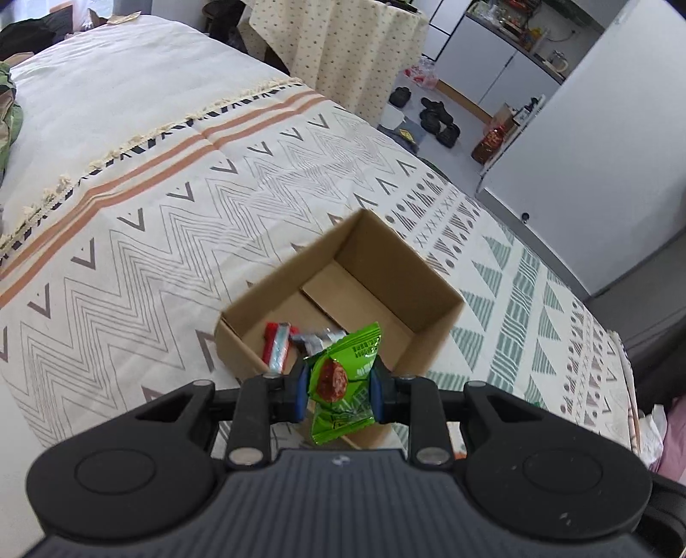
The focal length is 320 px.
Any open cardboard box in view? Write 1 for yes and 0 for no.
1
camera distance: the patterned cover located at column 150, row 223 less than the surface at column 561, row 322? Write 1 for yes and 0 for no. Don't guess: give "n/a" if it isn't shown.
1
how far is the surface at column 103, row 418 from the light green snack packet located at column 343, row 378 in real life
Answer in millimetres. Don't guess: give "n/a" if it isn't shown.
263mm.
Along the viewing direction, how far away is the red-and-silver packet located at column 278, row 344? Answer in millimetres. Don't guess: give "n/a" if it isn't shown.
299mm.
Is the camera more than 280mm away from the surface at column 118, row 149? Write 1 for yes and 0 for no.
1
